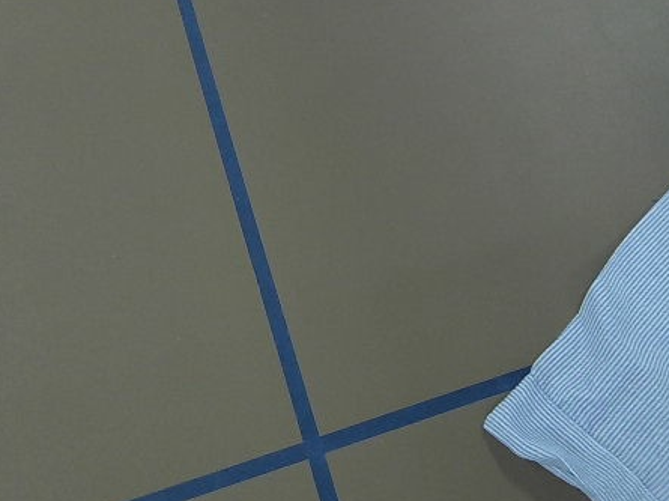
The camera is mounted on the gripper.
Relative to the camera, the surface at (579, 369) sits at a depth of 41.5 cm.
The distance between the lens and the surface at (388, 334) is 42.7 cm.
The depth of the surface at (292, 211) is 45.4 cm.
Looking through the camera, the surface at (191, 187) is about 46.1 cm away.
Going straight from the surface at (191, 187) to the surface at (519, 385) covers 24.1 cm.
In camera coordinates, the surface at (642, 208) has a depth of 44.6 cm.
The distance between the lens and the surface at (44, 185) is 46.5 cm.
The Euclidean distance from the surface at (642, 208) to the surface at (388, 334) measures 18.7 cm.
